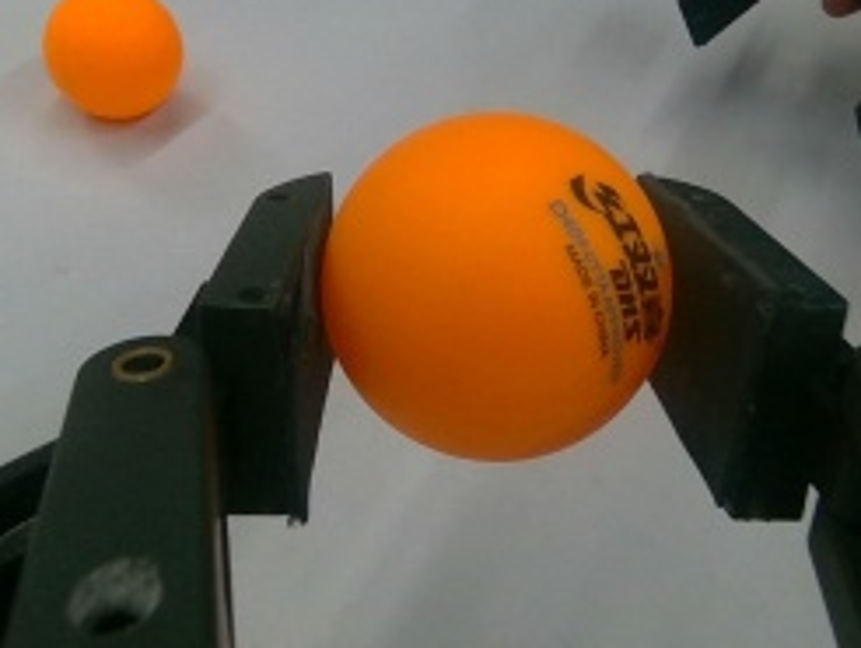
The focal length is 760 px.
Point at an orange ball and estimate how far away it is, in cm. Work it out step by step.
Position in the image: (113, 43)
Edge pixels: (47, 52), (180, 52)
Apparent size = 180 - 47 = 133 px
Real size ≈ 3.7 cm
Depth = focal length * real size / apparent size = 760 * 3.7 / 133 = 21.1 cm
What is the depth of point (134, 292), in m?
0.200
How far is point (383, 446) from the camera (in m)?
0.183
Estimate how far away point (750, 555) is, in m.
0.179
